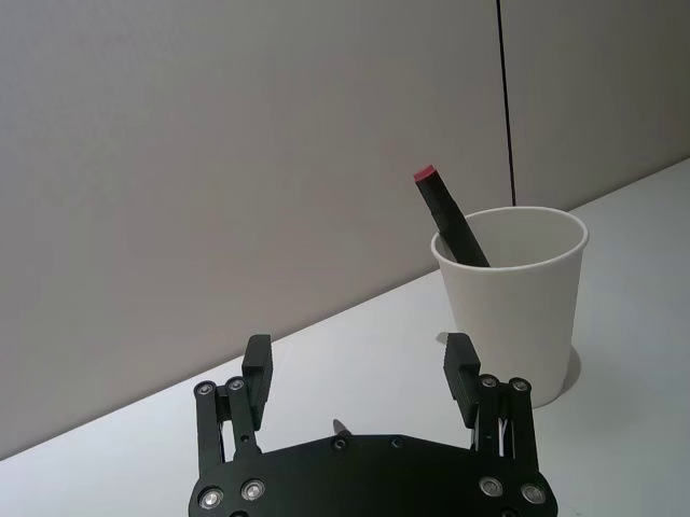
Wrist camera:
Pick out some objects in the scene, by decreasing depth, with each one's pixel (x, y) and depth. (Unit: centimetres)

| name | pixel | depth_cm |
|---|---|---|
| black marker | [453, 226] | 27.0 |
| white paper cup | [518, 312] | 23.4 |

